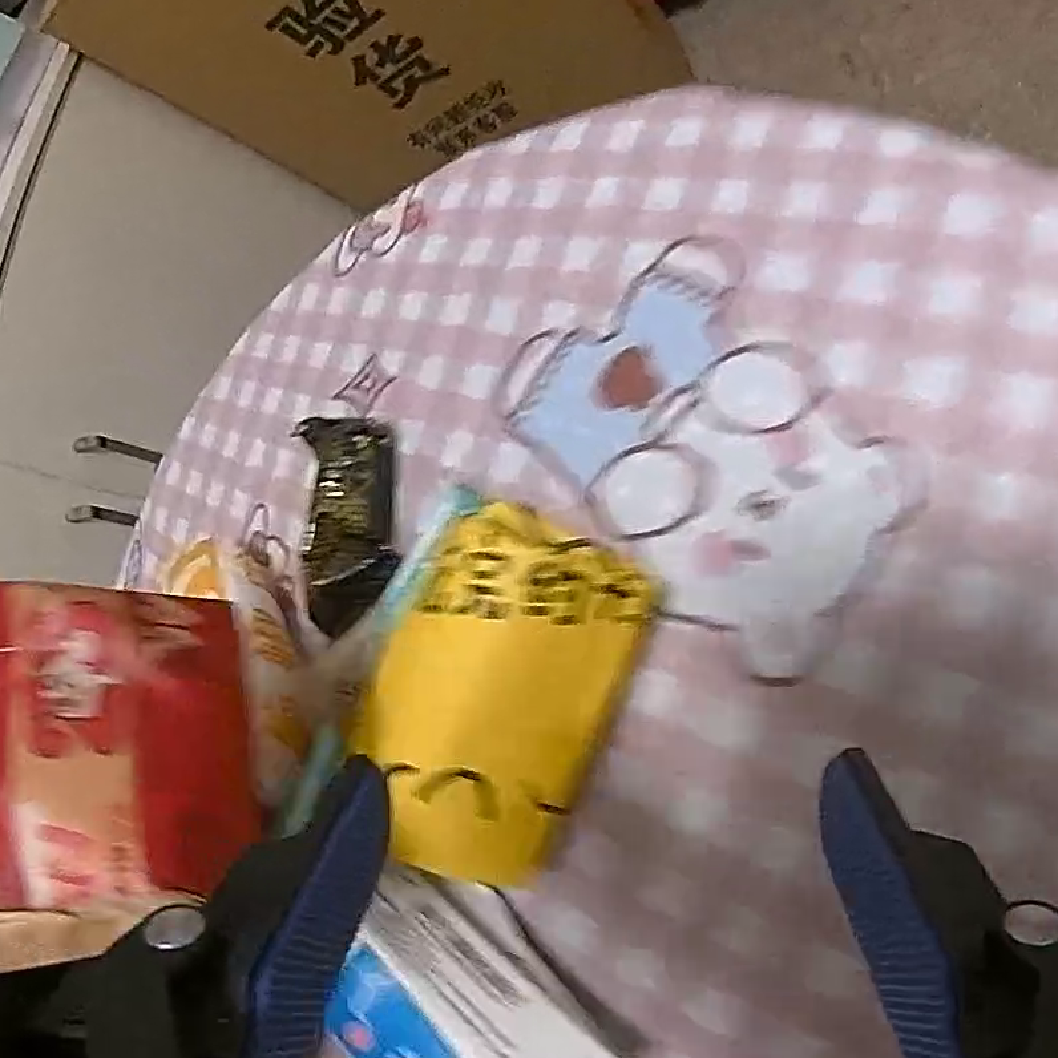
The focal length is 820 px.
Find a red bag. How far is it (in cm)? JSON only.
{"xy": [65, 730], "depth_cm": 13.6}
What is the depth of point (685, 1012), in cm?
19.2
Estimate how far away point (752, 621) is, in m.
0.203
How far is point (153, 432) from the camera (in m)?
0.723
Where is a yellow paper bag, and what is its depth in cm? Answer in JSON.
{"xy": [493, 693], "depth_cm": 19.2}
